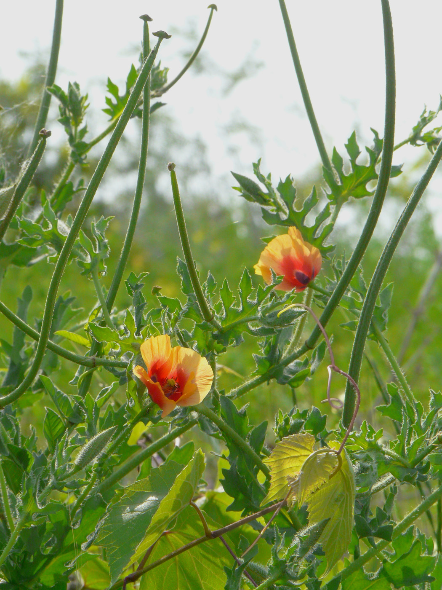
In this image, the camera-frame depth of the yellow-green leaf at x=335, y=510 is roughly 14.7 in.
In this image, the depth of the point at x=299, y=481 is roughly 14.7 in.
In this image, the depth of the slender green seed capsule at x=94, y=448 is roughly 15.1 in.
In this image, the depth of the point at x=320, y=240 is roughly 18.9 in.
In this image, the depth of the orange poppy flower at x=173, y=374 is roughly 15.1 in.
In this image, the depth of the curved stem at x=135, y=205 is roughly 17.5 in.
